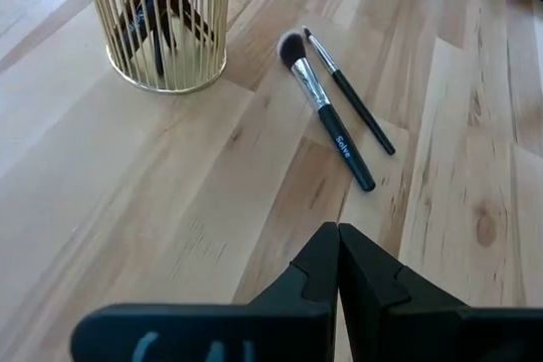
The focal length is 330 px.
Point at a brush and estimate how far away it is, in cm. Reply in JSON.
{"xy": [291, 48], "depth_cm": 25.5}
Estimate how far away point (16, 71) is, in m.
0.194
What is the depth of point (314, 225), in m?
0.204
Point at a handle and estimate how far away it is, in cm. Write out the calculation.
Location: (328, 116)
Opposite edges: (323, 106), (371, 190)
Span in the image = √((371 − 323)² + (190 − 106)²) = 97 px
Real span ≈ 7.1 cm
Depth = focal length × real span ÷ span in the image = 330 × 7.1 ÷ 97 = 24.2 cm
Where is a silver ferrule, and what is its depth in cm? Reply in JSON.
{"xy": [302, 69], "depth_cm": 25.1}
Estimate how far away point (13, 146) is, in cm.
17.5
